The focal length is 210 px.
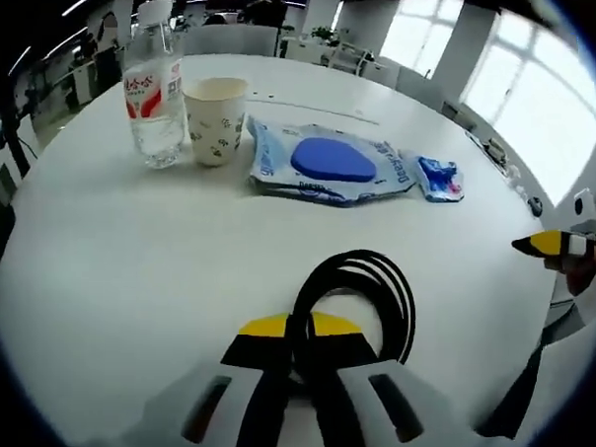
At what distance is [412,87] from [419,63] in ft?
7.50

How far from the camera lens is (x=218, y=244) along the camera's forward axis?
0.502 feet

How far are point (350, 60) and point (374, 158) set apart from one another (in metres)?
3.23

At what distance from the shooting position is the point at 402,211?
0.23m

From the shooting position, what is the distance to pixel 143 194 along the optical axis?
16.0cm

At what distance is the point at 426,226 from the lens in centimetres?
22.6

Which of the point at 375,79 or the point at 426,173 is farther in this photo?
the point at 375,79

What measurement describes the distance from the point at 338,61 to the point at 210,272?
3383 mm

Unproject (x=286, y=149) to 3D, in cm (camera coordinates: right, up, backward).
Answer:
(-1.3, 8.6, -23.1)

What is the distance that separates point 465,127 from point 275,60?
2.17 metres

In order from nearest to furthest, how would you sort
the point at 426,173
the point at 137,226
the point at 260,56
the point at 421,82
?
the point at 137,226
the point at 426,173
the point at 260,56
the point at 421,82

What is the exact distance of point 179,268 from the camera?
13.3 centimetres

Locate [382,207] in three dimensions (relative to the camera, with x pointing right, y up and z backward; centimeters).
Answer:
(9.6, 1.8, -22.3)

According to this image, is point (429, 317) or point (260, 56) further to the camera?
point (260, 56)

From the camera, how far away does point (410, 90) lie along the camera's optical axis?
3.493 feet

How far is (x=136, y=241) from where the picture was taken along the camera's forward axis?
0.438ft

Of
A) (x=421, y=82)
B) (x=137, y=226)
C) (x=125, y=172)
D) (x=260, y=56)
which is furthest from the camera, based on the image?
(x=421, y=82)

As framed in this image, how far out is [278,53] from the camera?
216.1cm

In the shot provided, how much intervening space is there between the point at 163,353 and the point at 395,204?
27.0 cm

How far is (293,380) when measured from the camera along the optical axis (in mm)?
97

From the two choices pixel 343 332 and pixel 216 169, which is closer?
pixel 343 332

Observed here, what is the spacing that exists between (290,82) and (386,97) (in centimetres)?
41.2

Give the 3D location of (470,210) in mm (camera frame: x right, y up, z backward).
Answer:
(324, 23, -293)
